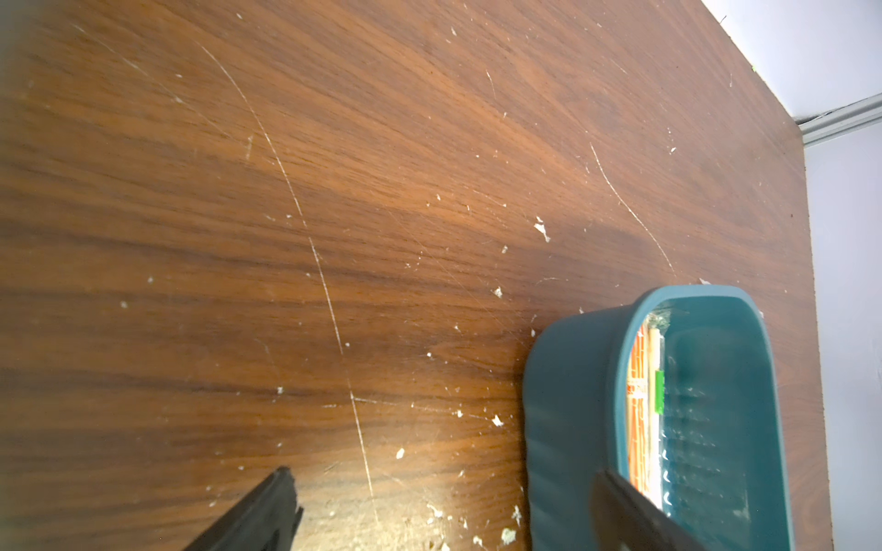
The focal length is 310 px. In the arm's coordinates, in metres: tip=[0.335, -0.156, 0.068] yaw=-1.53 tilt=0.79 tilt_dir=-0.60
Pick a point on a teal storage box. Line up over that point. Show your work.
Teal storage box: pixel (721, 442)
Where the gripper would land: (383, 432)
Gap right in the image ≈ 0.229 m
Gap up in the image ≈ -0.027 m
Image right, in the arm's axes = (cos(yaw), sin(yaw)) = (cos(-1.53), sin(-1.53)) = (0.041, -0.999)
Image up, in the arm's axes = (-sin(yaw), cos(yaw)) = (0.999, 0.041)
Move = gap right × image right + gap up × image up = 0.229 × (0.041, -0.999) + (-0.027) × (0.999, 0.041) = (-0.018, -0.230) m
New position = tip + move = (0.335, -0.156) + (-0.018, -0.230) = (0.317, -0.386) m
Length of the move = √((-0.018)² + (-0.230)²) = 0.231 m
Lined up before the move (within 0.02 m)? 0.231 ≥ 0.02, so no
